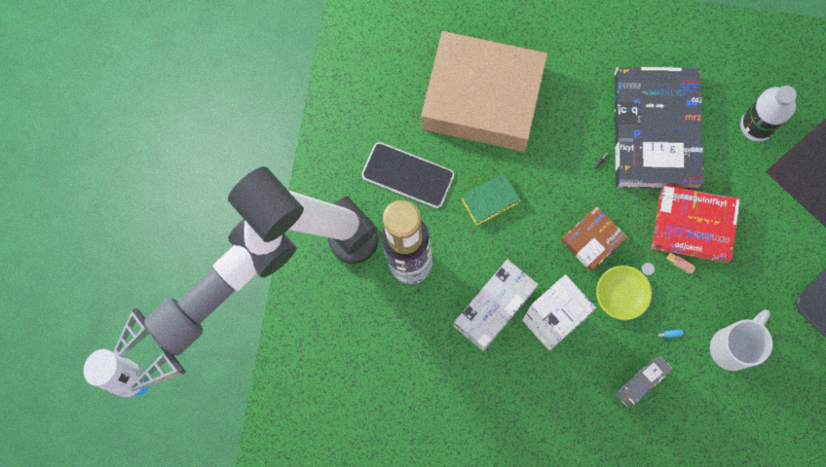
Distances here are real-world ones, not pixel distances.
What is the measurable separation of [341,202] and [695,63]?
704 millimetres

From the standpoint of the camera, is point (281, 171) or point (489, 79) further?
point (281, 171)

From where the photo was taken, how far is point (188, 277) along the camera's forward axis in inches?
95.18

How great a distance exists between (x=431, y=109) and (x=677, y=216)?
1.512 feet

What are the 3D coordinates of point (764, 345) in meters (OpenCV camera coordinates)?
(0.573, 0.184, 1.686)

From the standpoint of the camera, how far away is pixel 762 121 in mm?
1745

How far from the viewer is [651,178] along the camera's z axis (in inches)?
70.28

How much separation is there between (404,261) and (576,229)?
1.163 ft

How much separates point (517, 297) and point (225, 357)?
3.004 feet

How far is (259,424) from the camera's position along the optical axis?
174.8 cm

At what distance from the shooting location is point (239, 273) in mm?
1421

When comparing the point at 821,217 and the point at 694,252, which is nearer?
the point at 821,217

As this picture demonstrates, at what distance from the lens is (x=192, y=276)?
2.418 metres

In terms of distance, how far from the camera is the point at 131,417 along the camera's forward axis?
92.59 inches

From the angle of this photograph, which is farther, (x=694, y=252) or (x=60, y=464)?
(x=60, y=464)

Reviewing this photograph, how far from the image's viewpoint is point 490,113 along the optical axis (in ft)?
5.829

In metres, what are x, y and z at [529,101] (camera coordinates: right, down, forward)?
(0.201, -0.227, 1.779)
